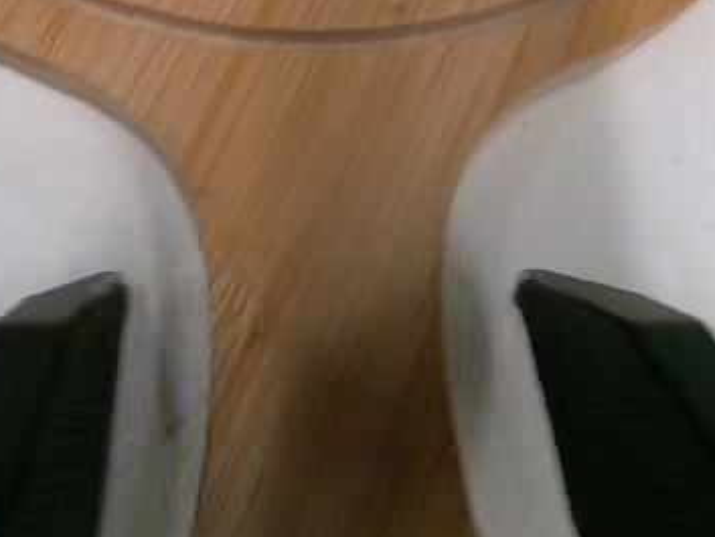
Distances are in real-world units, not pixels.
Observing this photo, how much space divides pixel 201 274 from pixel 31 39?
0.152 ft

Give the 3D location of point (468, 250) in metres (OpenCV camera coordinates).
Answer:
(0.015, -0.003, 0.117)

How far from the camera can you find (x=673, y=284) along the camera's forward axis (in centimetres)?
13.0

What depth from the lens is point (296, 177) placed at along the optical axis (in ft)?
0.374

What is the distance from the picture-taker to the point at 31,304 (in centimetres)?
8.3

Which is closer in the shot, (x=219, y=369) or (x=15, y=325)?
(x=15, y=325)

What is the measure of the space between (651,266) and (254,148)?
0.064 metres

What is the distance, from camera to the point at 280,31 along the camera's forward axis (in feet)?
0.393

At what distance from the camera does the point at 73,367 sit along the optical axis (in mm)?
73

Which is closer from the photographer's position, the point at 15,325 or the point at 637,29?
the point at 15,325

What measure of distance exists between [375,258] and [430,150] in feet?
0.061

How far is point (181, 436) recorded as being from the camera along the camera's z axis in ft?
0.339

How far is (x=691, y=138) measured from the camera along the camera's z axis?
0.450ft

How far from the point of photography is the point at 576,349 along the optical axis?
0.296 feet

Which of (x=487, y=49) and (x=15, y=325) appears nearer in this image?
(x=15, y=325)

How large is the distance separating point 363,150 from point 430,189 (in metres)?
0.011

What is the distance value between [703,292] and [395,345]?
0.178 ft

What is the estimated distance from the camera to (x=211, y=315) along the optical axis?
0.107 metres

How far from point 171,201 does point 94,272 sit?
0.049ft

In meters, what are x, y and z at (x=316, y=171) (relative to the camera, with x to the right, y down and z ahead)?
(-0.006, -0.014, 0.115)

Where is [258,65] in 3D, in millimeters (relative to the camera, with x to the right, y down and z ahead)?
(-15, -30, 118)
